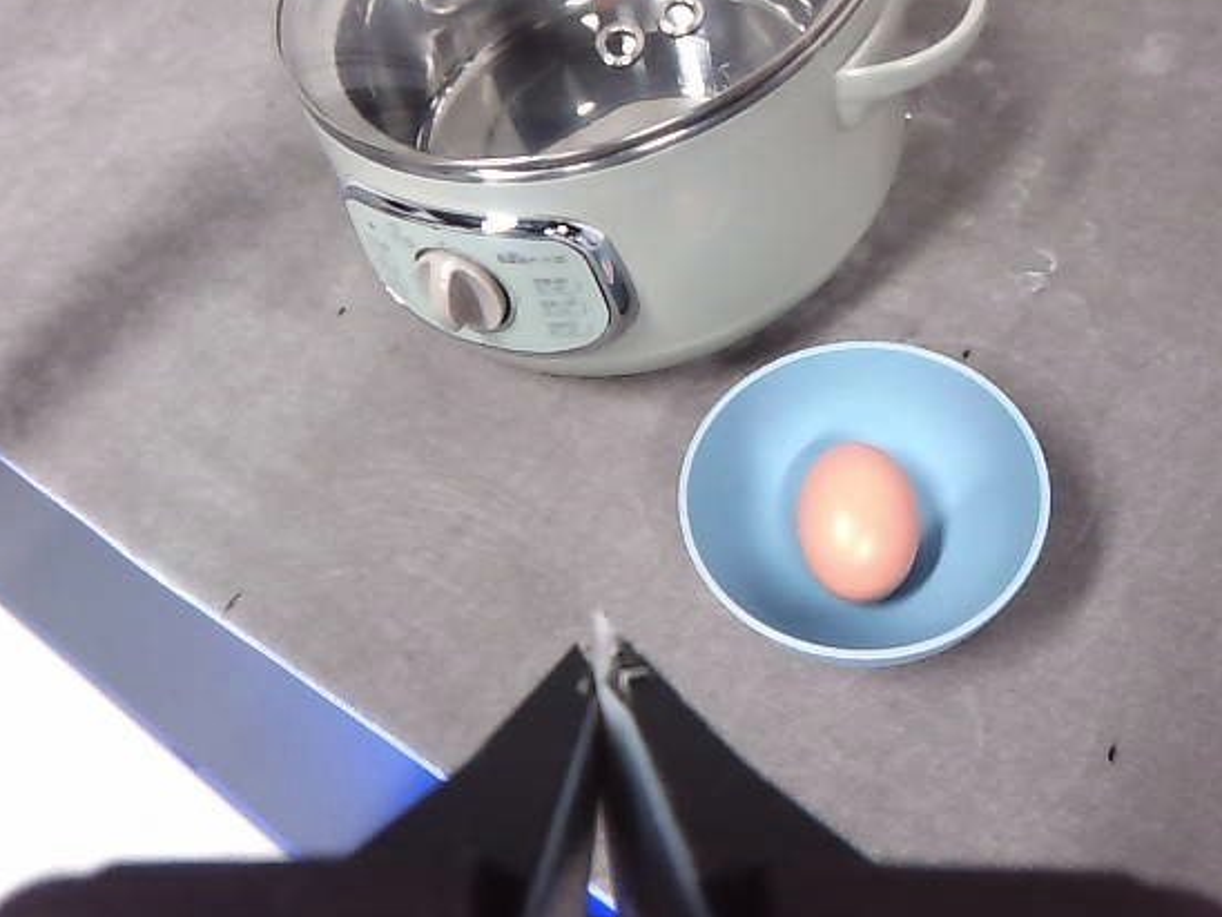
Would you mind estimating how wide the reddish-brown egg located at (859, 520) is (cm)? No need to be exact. approx. 4 cm
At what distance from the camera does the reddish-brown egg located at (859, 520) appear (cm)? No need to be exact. approx. 35 cm
